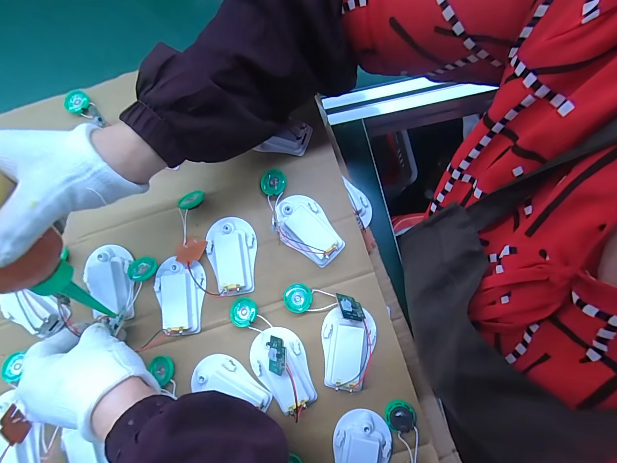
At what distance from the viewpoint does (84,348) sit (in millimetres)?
238

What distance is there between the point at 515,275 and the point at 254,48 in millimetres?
248

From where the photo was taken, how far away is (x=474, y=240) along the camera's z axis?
236mm

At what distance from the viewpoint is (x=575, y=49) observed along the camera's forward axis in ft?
0.532

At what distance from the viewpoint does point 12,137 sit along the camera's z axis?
20.4cm

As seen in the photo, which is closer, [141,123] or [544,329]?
[544,329]

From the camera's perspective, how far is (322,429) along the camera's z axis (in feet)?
0.967

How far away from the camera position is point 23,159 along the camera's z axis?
19.7 centimetres

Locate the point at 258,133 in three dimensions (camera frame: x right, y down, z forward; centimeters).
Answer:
(-4.5, -8.8, 27.5)

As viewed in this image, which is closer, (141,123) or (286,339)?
(141,123)

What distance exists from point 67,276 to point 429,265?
0.307 meters

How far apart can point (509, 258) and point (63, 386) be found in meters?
0.329

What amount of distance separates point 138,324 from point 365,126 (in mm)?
356

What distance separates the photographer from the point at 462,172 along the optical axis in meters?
0.237

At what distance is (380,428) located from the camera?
0.290m

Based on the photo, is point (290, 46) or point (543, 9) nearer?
point (543, 9)

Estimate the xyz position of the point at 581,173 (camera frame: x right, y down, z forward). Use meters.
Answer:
(0.151, -0.032, 0.168)

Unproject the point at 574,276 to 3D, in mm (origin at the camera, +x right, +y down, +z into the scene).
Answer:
(150, 26, 170)

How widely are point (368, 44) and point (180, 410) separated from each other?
0.307 metres

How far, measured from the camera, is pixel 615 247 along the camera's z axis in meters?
0.163

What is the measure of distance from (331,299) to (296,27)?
0.239 metres

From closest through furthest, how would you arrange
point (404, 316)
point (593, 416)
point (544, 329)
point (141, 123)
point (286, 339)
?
1. point (593, 416)
2. point (544, 329)
3. point (141, 123)
4. point (286, 339)
5. point (404, 316)

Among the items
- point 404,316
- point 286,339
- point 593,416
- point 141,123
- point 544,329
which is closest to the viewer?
point 593,416
